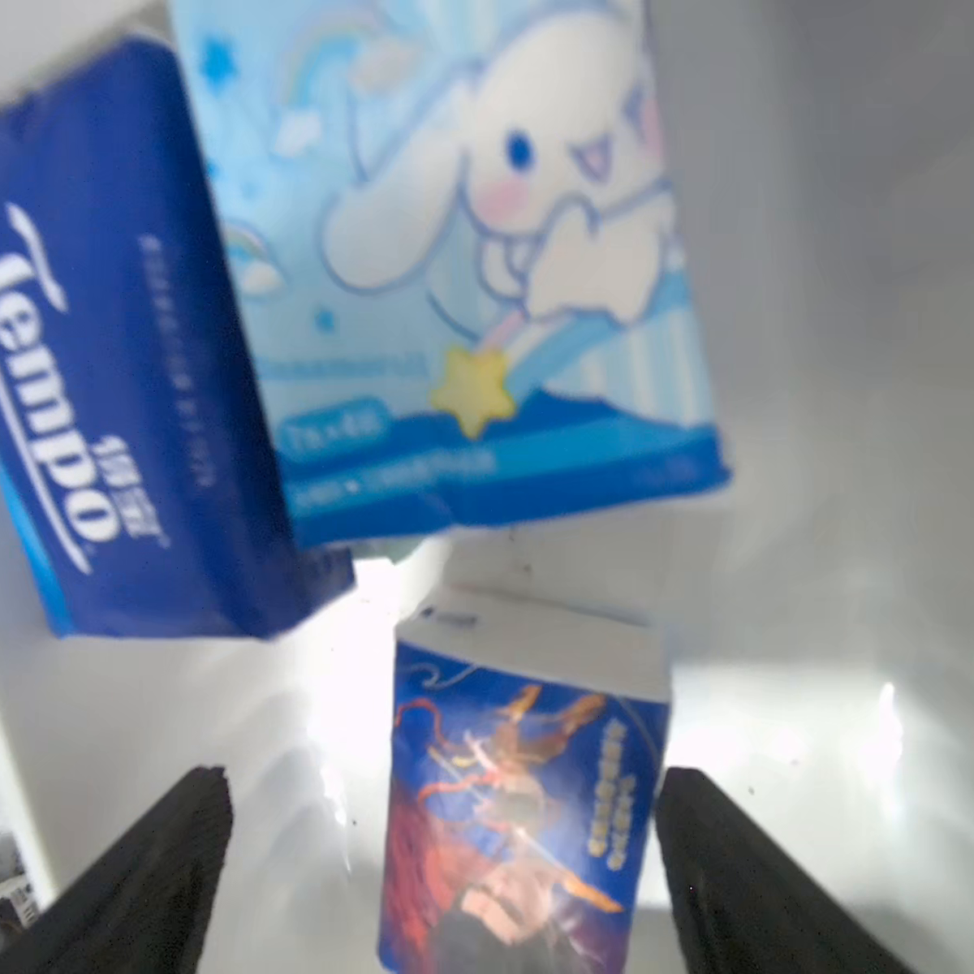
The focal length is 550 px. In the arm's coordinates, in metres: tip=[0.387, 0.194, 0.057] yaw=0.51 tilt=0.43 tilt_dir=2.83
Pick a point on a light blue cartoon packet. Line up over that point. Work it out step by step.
Light blue cartoon packet: pixel (474, 277)
Where the gripper would land: (454, 779)
Offset right in the image ≈ 0.011 m
Offset up in the image ≈ 0.075 m
Image right, in the arm's axes = (cos(yaw), sin(yaw)) = (cos(0.51), sin(0.51)) = (0.873, 0.488)
Image up, in the arm's axes = (-sin(yaw), cos(yaw)) = (-0.488, 0.873)
Move = offset right · image right + offset up · image up = 0.011 · (0.873, 0.488) + 0.075 · (-0.488, 0.873) = (-0.027, 0.071) m
Goal = tip + move = (0.387, 0.194) + (-0.027, 0.071) = (0.360, 0.265) m
Length of the move = √((-0.027)² + 0.071²) = 0.076 m
Lined up already (within 0.02 m)? 0.076 ≥ 0.02, so no
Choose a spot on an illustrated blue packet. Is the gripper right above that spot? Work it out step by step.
Illustrated blue packet: pixel (515, 803)
Where the gripper would land: (454, 779)
Offset right in the image ≈ 0.012 m
Offset up in the image ≈ -0.002 m
Image right, in the arm's axes = (cos(yaw), sin(yaw)) = (cos(0.51), sin(0.51)) = (0.873, 0.488)
Image up, in the arm's axes = (-sin(yaw), cos(yaw)) = (-0.488, 0.873)
Move = offset right · image right + offset up · image up = 0.012 · (0.873, 0.488) + (-0.002) · (-0.488, 0.873) = (0.011, 0.004) m
Goal = tip + move = (0.387, 0.194) + (0.011, 0.004) = (0.398, 0.198) m
Length of the move = √(0.011² + 0.004²) = 0.012 m
Lined up (within 0.02 m)? 0.012 < 0.02, so yes
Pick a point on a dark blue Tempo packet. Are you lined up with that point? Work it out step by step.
Dark blue Tempo packet: pixel (118, 354)
Where the gripper would land: (454, 779)
Offset right in the image ≈ -0.036 m
Offset up in the image ≈ 0.069 m
Image right, in the arm's axes = (cos(yaw), sin(yaw)) = (cos(0.51), sin(0.51)) = (0.873, 0.488)
Image up, in the arm's axes = (-sin(yaw), cos(yaw)) = (-0.488, 0.873)
Move = offset right · image right + offset up · image up = -0.036 · (0.873, 0.488) + 0.069 · (-0.488, 0.873) = (-0.065, 0.043) m
Goal = tip + move = (0.387, 0.194) + (-0.065, 0.043) = (0.322, 0.237) m
Length of the move = √((-0.065)² + 0.043²) = 0.078 m
Lined up (within 0.02 m)? 0.078 ≥ 0.02, so no
